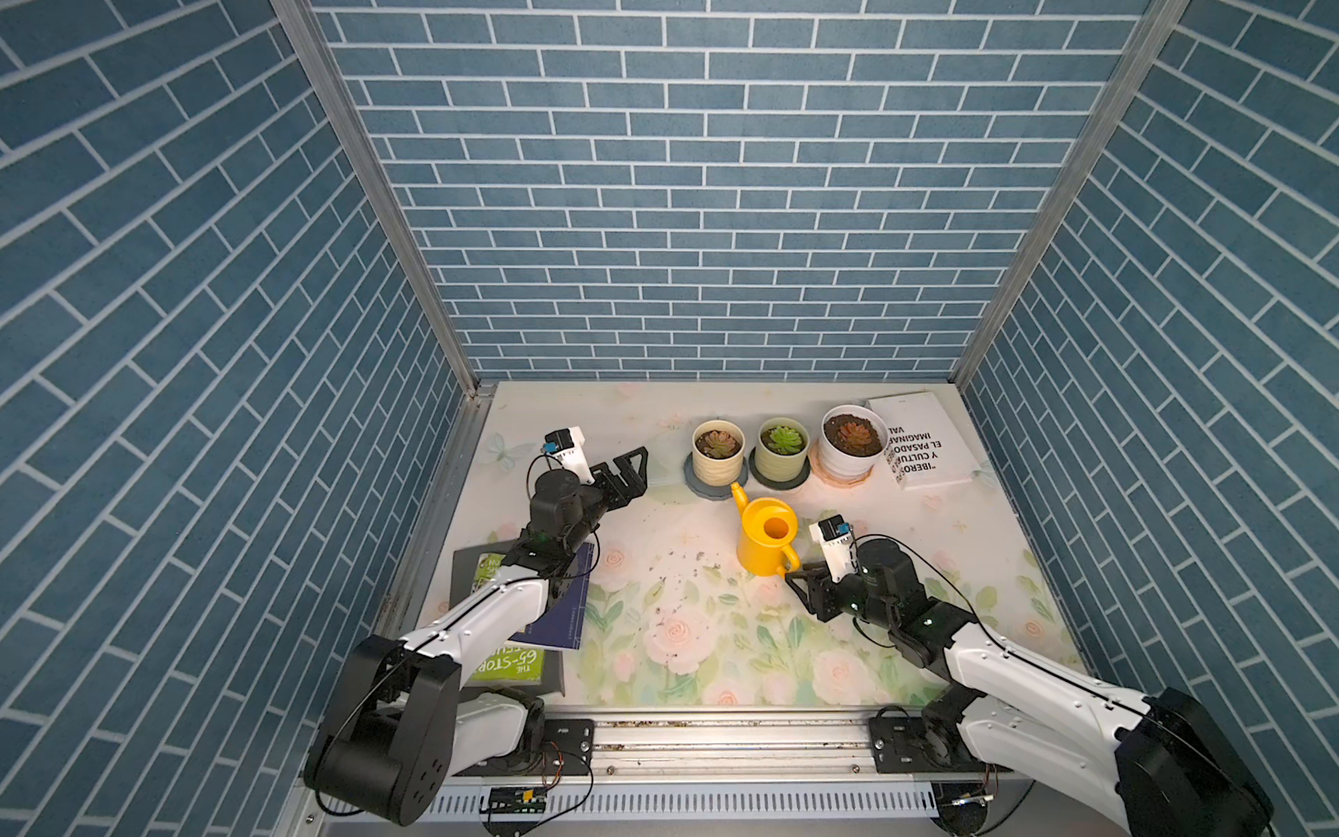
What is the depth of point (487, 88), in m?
0.795
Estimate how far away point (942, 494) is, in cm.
104.6
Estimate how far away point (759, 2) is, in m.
0.715
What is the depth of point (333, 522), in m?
0.800
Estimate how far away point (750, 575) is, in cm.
92.5
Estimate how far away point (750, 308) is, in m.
1.112
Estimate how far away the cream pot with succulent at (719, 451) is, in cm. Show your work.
Physical span ≈ 13.9 cm
Opposite edges: (719, 416), (719, 486)
Span in the image = 486 − 416 = 70 px
Focal length ≈ 510 px
Distance = focal length × physical span / span in the image = 510 × 13.9 / 70 = 101.3 cm
